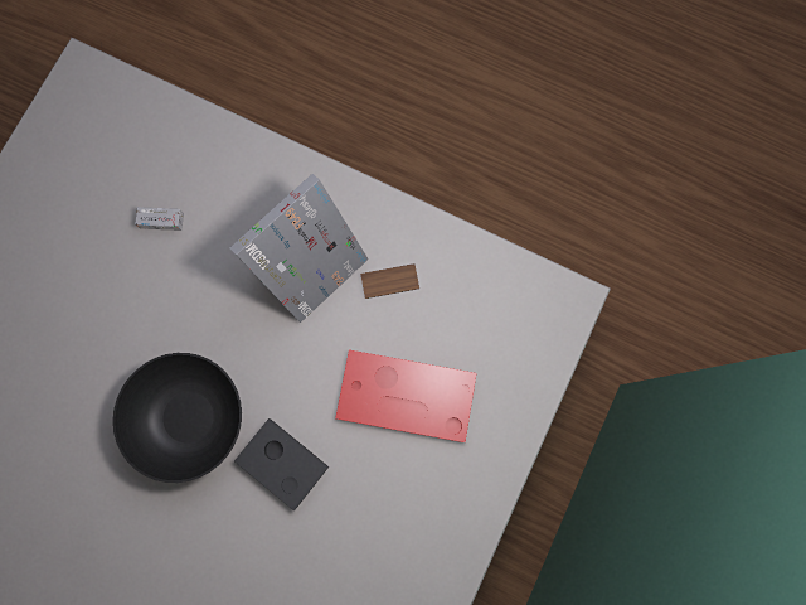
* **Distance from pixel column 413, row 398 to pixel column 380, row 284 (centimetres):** 15.5 cm
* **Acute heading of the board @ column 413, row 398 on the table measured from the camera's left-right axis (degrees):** 10 deg
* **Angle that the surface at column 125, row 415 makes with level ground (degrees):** 63 deg
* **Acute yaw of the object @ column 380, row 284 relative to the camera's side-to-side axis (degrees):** 11 deg
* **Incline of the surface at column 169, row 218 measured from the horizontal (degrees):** 1 deg
